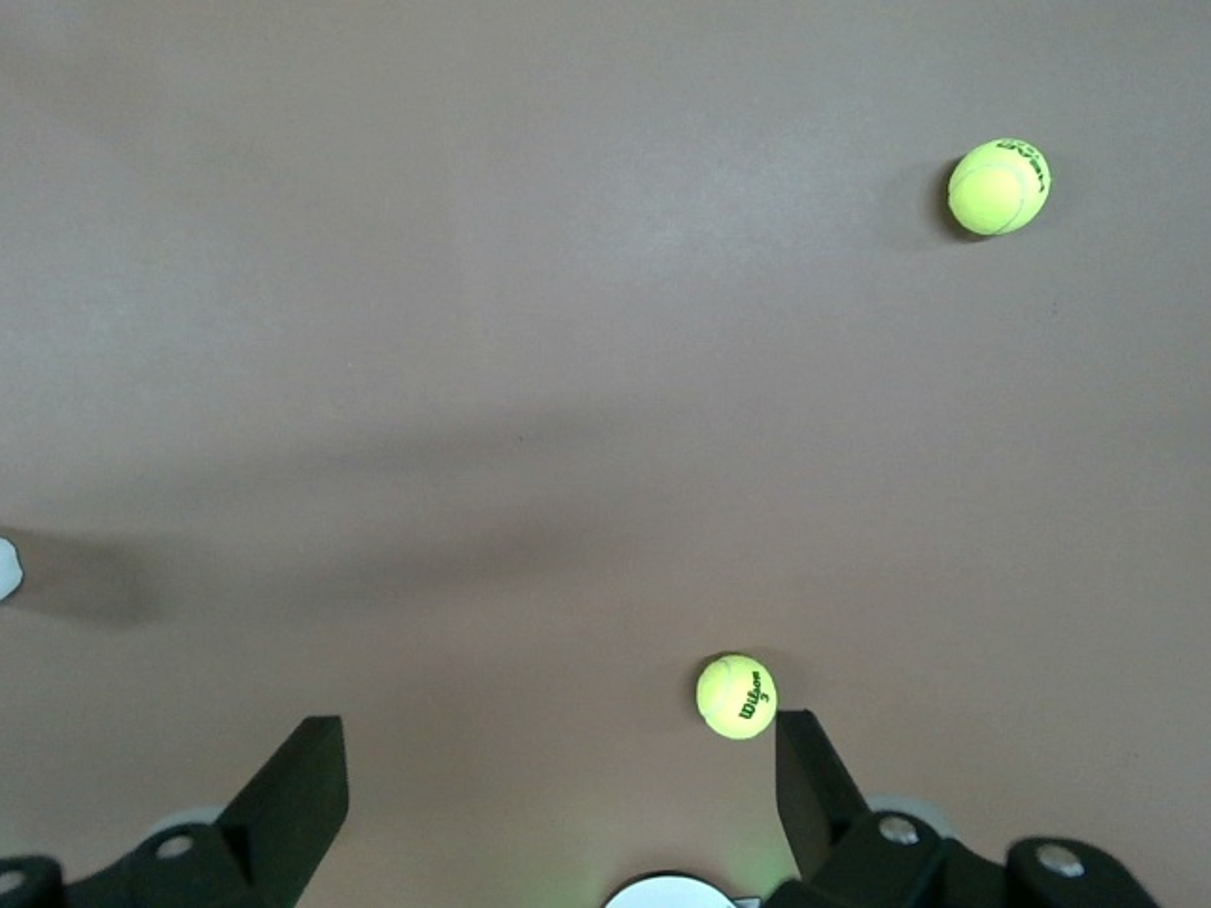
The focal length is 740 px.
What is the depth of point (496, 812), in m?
0.699
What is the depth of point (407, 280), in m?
0.595
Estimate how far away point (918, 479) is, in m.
0.623
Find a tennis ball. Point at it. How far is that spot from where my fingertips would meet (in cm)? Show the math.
Where the fingertips would meet: pixel (562, 723), depth ≈ 16.4 cm
Tennis ball: pixel (1003, 178), depth ≈ 51.9 cm
Forward = object depth - fingertip depth = 51.9 - 16.4 = 35.5 cm
Right of the fingertips ≈ 29.2 cm
Down from the fingertips ≈ -25.9 cm
Straight-line distance = √(forward² + right² + down²) = √(35.5² + 29.2² + (-25.9)²) = 52.8 cm
